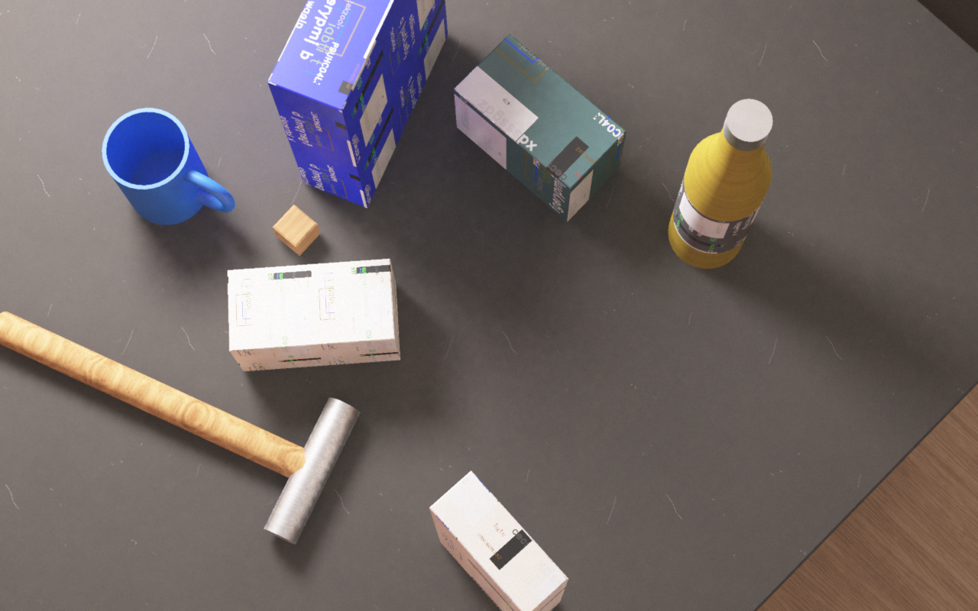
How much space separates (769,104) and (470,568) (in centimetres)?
45.6

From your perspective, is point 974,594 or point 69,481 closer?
point 69,481

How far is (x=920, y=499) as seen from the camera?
82.11 inches

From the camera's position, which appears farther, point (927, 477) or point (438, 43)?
point (927, 477)

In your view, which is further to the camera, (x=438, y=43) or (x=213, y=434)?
(x=438, y=43)

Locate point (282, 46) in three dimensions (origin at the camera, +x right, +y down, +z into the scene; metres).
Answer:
(-0.171, -0.214, 1.281)

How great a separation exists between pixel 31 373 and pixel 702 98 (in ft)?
1.90

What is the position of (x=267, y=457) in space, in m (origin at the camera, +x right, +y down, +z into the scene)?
(-0.167, 0.114, 1.163)

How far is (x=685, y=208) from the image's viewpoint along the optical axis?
3.731ft

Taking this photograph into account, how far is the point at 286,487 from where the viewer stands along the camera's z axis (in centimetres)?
115.9

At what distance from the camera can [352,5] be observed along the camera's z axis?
1.07 meters

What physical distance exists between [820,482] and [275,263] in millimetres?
457

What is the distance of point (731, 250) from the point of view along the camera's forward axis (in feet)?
3.90

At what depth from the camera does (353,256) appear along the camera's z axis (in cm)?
123.1

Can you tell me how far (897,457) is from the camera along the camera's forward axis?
1182 millimetres

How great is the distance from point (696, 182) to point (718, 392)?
0.19 metres

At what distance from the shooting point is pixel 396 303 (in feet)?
3.99

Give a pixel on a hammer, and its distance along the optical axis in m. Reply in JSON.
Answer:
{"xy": [202, 419], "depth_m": 1.170}
